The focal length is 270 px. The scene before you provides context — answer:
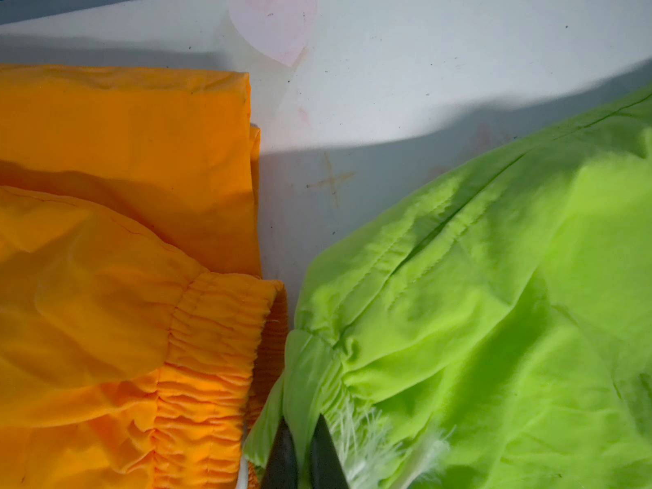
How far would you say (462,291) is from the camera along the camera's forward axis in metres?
0.15

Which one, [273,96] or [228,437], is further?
[273,96]

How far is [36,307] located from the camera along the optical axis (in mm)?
95

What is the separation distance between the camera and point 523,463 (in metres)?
0.16

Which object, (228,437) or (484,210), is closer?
(228,437)

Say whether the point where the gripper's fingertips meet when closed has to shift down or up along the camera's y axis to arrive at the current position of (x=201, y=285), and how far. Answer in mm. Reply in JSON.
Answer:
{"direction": "up", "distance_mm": 40}

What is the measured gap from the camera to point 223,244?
0.14 m

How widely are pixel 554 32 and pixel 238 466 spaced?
11.24 inches

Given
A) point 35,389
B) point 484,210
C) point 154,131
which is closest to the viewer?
point 35,389

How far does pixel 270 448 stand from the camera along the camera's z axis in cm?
7.9

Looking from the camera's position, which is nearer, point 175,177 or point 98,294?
point 98,294

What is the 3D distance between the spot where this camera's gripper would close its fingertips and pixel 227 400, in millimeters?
37

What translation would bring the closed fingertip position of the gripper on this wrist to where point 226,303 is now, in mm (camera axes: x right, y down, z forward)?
(-35, -33, 26)

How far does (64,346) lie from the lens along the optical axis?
9.6cm

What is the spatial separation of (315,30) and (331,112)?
0.05 metres

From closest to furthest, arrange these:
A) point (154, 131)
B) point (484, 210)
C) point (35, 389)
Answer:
point (35, 389), point (154, 131), point (484, 210)

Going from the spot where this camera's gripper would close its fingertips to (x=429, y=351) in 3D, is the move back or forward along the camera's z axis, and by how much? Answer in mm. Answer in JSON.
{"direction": "forward", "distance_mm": 56}

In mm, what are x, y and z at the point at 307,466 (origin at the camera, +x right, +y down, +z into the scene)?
(-5, 55, 69)

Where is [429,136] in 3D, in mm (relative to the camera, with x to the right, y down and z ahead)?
(62, -61, 178)

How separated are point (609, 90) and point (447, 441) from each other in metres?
0.22

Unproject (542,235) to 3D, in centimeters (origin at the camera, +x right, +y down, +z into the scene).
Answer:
(11.1, -0.3, 15.4)

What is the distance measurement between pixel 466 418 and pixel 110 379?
0.18 meters

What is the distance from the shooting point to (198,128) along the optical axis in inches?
5.10

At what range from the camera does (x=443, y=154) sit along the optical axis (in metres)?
0.18

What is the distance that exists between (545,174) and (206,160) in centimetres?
17.2

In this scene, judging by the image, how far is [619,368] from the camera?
170 mm

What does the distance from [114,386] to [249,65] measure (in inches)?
6.67
